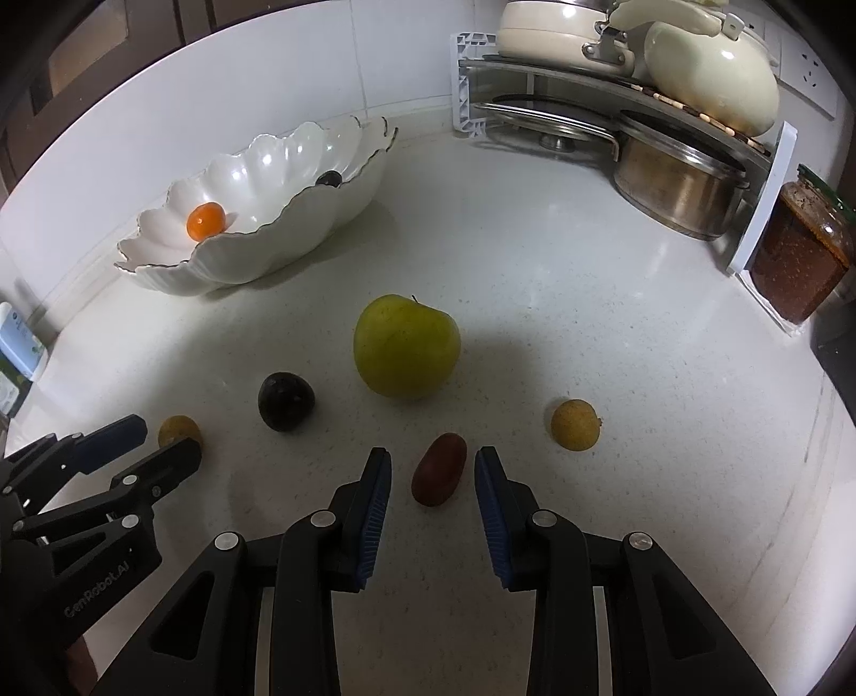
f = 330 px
Question: A person stands opposite the camera, facing it. Is 'reach right from the small tan round fruit near column 576, row 424' the right advice for getting the dark red oval fruit near column 438, row 468?
Answer: yes

Question: Facing the camera, which way do I nudge the small tan round fruit near column 576, row 424 so it gets nearer the dark red oval fruit near column 438, row 468, my left or right?
Answer: right

